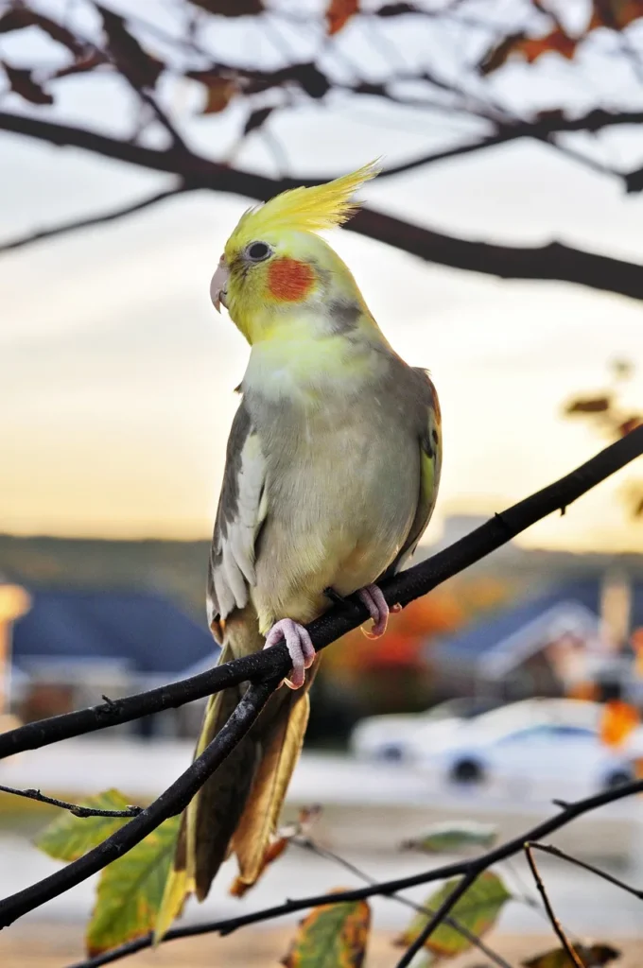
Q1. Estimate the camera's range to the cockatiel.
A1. approximately 64 centimeters

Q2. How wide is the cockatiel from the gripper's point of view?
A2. approximately 7 centimeters

